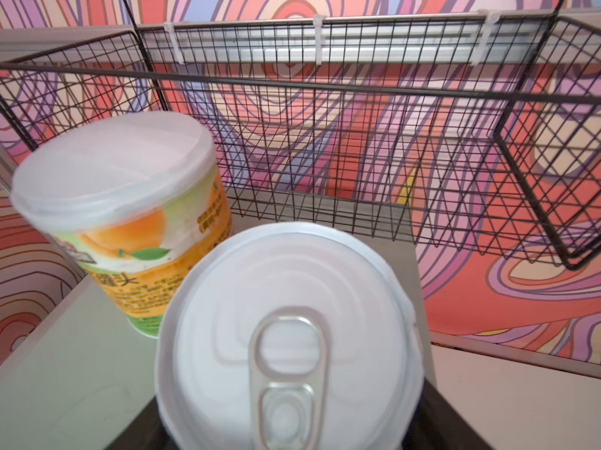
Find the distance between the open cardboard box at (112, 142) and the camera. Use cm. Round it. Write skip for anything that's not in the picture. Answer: skip
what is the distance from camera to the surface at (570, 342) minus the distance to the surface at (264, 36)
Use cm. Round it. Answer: Something like 22cm.
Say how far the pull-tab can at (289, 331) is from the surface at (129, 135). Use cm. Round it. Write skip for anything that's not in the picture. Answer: The distance is about 11cm.
